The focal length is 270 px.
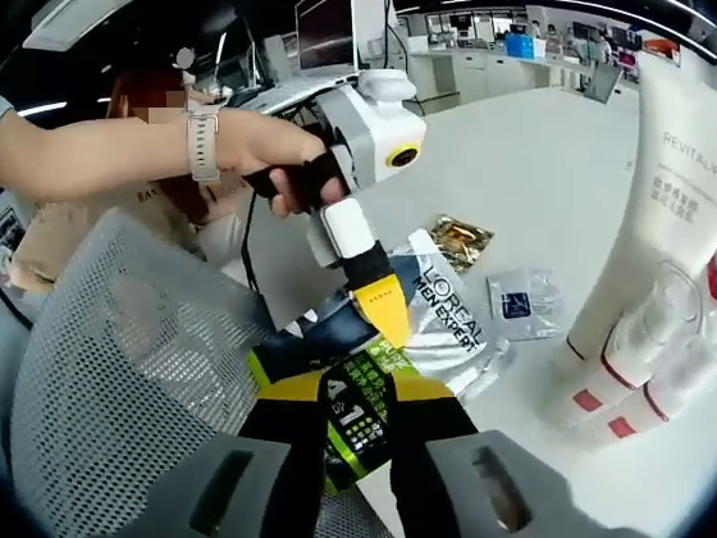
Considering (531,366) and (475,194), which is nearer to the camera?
(531,366)

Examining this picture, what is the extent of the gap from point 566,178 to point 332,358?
369mm

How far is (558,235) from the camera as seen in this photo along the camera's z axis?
216mm

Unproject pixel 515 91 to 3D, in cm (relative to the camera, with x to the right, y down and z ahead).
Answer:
(145.8, -161.3, 177.5)

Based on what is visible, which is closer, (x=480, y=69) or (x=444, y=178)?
(x=444, y=178)

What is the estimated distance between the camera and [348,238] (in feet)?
0.483

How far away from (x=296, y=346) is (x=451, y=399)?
11.6cm

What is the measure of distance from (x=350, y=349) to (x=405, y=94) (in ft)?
0.576

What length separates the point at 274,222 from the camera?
34.8 centimetres

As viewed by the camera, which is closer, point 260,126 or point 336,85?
point 260,126

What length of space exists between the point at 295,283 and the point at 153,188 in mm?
579

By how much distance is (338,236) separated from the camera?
14.7 centimetres

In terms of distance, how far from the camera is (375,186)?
1.146 feet

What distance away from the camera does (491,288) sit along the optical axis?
7.84 inches

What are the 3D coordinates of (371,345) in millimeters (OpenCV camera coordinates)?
(9, 49, 168)

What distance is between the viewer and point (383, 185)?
1.137 feet

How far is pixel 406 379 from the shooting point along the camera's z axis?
0.336 feet

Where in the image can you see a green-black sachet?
(360, 423)
